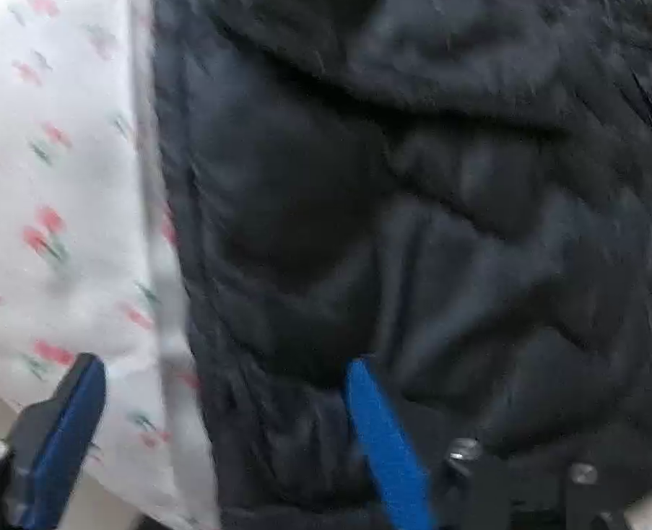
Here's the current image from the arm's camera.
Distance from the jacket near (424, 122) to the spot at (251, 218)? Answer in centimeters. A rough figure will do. 8 cm
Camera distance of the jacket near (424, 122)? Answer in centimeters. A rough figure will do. 17 cm
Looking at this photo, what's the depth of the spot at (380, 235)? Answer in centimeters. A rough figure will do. 16 cm
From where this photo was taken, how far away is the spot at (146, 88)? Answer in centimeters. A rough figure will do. 17 cm
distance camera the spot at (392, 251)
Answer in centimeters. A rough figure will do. 16 cm
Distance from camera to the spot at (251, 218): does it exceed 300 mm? nope
